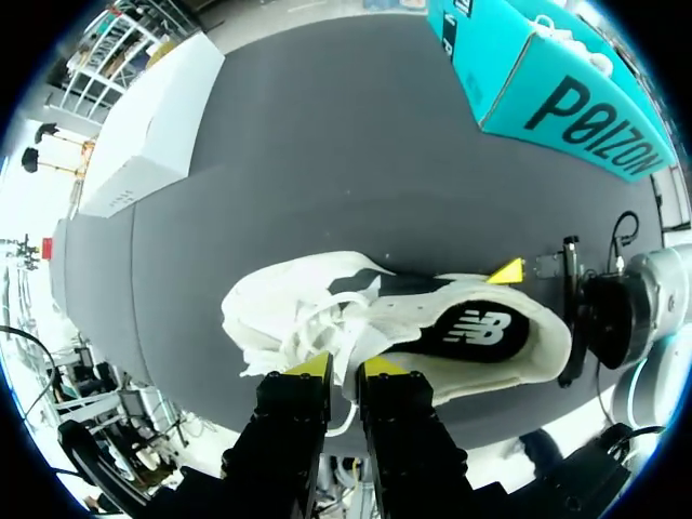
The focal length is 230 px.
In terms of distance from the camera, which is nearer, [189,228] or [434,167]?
[434,167]

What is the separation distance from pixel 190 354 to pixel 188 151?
0.995ft

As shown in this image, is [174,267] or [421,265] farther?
[174,267]

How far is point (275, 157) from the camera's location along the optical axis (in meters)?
0.237

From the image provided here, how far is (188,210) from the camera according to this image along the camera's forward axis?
260 mm

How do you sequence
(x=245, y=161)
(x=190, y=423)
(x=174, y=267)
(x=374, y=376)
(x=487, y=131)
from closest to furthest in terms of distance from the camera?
(x=374, y=376) → (x=487, y=131) → (x=245, y=161) → (x=174, y=267) → (x=190, y=423)

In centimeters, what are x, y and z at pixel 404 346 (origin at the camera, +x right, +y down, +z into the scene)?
(5.0, 6.9, 18.2)

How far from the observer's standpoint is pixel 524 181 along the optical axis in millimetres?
189

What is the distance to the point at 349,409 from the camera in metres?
0.223

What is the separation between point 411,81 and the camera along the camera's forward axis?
0.209 m

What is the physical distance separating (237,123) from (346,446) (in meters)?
0.455

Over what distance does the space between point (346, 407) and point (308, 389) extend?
0.183 metres

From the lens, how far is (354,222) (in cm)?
22.2

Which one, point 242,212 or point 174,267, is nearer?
point 242,212

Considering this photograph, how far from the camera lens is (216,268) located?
9.82 inches

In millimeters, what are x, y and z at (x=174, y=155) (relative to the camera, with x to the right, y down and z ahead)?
(-243, -155, 226)

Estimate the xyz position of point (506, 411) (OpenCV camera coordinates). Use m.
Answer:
(0.203, 0.186, 0.191)

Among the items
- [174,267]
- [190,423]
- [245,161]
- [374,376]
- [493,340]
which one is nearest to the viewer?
[374,376]

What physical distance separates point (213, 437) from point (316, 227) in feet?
6.316

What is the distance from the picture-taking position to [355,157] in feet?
0.726

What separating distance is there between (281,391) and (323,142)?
239mm

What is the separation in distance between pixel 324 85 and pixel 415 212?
204mm

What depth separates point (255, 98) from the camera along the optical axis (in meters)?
0.244
